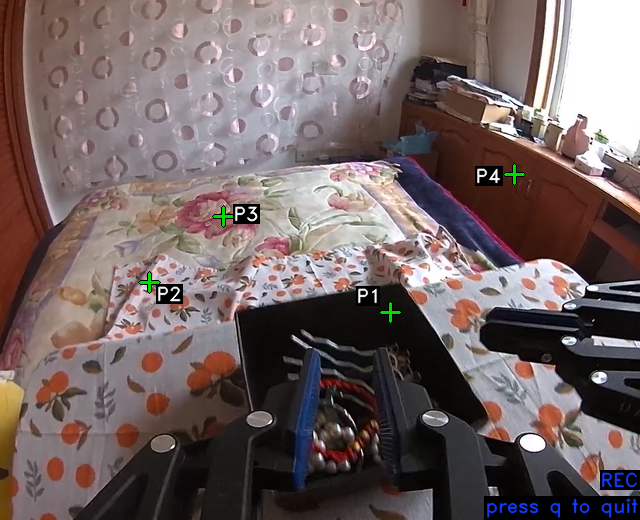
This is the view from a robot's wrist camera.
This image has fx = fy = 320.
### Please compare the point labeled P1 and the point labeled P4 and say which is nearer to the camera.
the point labeled P1

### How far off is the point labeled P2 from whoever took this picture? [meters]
about 0.691 m

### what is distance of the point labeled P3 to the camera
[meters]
about 0.986 m

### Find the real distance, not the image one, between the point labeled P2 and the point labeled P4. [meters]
about 1.537 m

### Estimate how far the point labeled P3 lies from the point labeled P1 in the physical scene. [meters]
about 0.849 m

